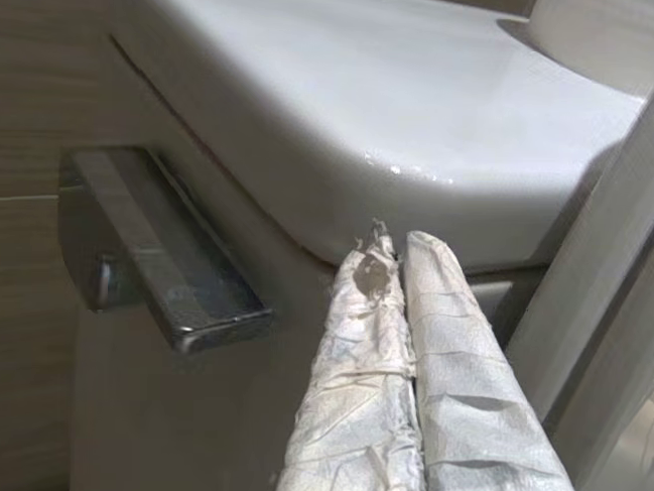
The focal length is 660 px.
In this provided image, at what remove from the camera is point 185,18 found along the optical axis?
19.7 centimetres

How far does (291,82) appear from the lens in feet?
0.555

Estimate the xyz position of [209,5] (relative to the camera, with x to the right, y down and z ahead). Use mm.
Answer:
(-35, -71, 203)

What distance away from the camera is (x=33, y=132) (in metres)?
0.361

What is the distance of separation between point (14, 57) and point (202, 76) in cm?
19.7

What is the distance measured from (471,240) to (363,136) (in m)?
0.035

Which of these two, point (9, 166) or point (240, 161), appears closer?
point (240, 161)

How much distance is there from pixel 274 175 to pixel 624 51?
0.193 metres

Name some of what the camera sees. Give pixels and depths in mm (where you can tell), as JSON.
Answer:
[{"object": "cistern", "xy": [374, 83], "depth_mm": 186}, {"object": "chrome flush lever", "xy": [161, 256]}]

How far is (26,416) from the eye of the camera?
475 millimetres

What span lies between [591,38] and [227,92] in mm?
187

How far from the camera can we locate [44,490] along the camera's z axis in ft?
1.737

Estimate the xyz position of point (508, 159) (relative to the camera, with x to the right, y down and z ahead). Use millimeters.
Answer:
(44, -20, 161)

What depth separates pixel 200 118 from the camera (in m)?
0.192

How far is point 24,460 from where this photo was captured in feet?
1.633

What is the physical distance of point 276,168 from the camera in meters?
0.163

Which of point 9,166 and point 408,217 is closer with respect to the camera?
point 408,217
